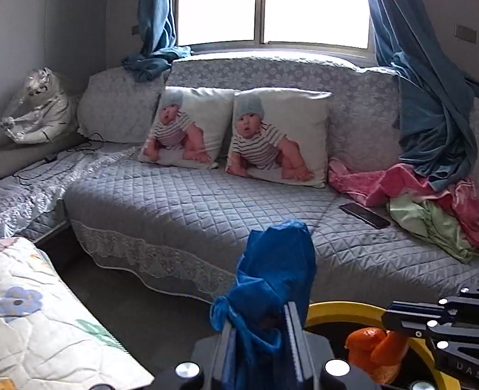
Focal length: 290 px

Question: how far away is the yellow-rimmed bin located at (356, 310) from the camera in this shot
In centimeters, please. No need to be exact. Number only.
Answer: 33

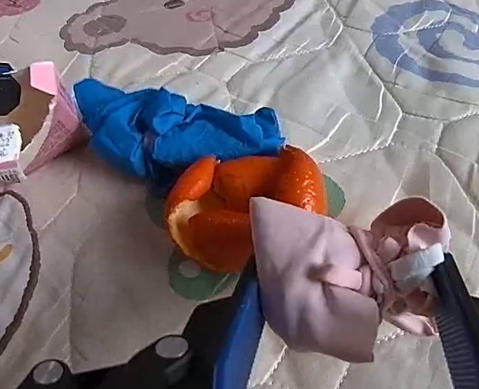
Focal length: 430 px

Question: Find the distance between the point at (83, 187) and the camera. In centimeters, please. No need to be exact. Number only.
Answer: 22

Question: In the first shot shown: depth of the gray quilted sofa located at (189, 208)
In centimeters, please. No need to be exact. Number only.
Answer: 80

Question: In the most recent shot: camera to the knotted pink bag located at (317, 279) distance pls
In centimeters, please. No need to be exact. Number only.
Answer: 10

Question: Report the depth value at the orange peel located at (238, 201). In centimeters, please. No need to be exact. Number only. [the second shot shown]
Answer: 17

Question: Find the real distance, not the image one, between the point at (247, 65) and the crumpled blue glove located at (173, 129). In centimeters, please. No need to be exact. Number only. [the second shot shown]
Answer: 10

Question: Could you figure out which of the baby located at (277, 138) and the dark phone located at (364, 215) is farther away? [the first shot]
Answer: baby

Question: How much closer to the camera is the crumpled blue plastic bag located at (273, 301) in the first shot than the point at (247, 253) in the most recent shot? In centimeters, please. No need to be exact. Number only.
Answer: 5

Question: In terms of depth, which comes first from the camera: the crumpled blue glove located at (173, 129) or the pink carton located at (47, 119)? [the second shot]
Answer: pink carton

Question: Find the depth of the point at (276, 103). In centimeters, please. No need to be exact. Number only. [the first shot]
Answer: 103

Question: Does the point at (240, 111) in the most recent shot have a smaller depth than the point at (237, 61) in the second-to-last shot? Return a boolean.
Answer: True

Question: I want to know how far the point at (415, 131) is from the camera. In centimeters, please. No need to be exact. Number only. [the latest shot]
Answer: 21

